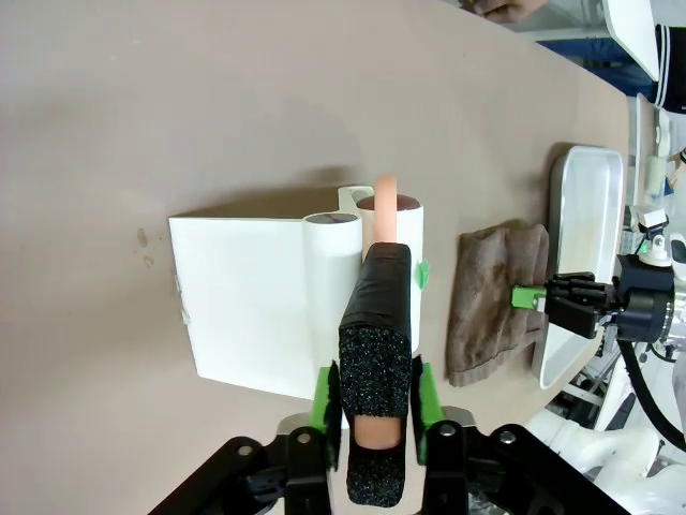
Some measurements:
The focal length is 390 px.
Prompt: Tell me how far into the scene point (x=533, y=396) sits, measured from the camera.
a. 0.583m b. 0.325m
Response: a.

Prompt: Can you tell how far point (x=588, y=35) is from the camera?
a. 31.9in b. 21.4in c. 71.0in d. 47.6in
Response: a.

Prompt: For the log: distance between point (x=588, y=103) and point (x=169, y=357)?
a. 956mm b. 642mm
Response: b.

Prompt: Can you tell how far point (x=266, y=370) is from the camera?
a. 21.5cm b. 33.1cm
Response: a.

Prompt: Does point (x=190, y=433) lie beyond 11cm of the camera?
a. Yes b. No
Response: a.

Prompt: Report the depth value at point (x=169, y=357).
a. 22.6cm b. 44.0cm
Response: a.

